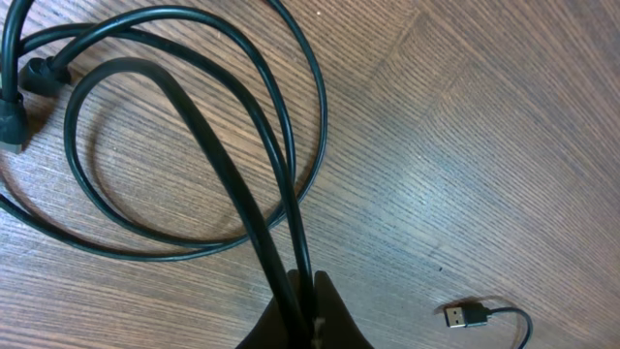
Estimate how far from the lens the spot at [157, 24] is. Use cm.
About 11.5 cm.
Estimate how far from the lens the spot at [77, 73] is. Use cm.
About 11.4 cm.
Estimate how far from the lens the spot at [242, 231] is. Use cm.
About 15.7 cm.
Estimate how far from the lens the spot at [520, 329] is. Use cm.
About 26.3 cm.
